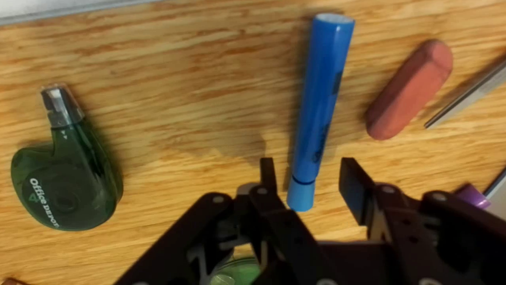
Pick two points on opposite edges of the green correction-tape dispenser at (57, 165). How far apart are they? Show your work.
Actual size ≈ 5.1 cm
Edge pixels: (15, 190), (100, 140)
Size in the image = √((100 - 15)² + (190 - 140)²) = 99 px
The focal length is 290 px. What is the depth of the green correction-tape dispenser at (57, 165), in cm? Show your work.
Distance from the camera = focal length · actual size / size in the image = 290 · 5.1 / 99 = 14.9 cm
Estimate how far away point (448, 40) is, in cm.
14.7
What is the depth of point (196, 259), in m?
0.093
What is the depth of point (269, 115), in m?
0.161
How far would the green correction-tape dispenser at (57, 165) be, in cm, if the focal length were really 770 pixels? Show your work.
Distance from the camera = focal length · actual size / size in the image = 770 · 5.1 / 99 = 39.7 cm
